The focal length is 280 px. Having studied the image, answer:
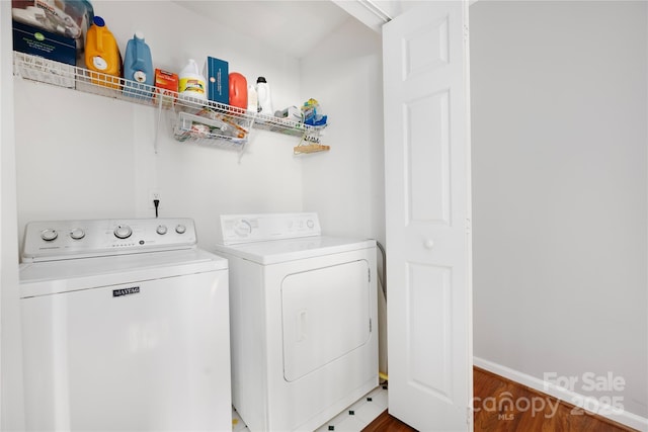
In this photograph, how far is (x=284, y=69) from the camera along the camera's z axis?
2504 millimetres

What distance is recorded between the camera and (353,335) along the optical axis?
66.6 inches

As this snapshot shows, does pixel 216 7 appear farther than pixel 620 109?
Yes

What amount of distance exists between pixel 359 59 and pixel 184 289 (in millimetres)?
1951

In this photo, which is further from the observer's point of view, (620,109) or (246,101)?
(246,101)

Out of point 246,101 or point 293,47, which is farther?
point 293,47

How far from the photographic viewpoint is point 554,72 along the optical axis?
1.63 m

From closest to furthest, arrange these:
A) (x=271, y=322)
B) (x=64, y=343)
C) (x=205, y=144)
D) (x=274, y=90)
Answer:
(x=64, y=343) → (x=271, y=322) → (x=205, y=144) → (x=274, y=90)

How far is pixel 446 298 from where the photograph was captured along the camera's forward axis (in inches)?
54.1

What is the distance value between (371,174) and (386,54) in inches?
30.4

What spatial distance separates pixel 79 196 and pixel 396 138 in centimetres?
182

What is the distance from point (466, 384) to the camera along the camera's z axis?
1307 millimetres

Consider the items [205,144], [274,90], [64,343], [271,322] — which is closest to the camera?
[64,343]

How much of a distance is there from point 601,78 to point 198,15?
8.33 ft

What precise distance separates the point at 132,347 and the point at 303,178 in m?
1.83

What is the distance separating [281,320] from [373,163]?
125cm

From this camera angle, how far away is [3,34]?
78 cm

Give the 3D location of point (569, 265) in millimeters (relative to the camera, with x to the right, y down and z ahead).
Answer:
(1425, 288, 1617)

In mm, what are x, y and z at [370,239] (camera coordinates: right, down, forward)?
(334, 169, 2020)

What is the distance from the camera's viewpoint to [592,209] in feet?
5.01

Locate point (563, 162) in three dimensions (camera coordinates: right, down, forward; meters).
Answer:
(1.39, -0.31, 1.61)

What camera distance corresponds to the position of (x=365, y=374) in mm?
1760

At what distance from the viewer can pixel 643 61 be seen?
136 cm
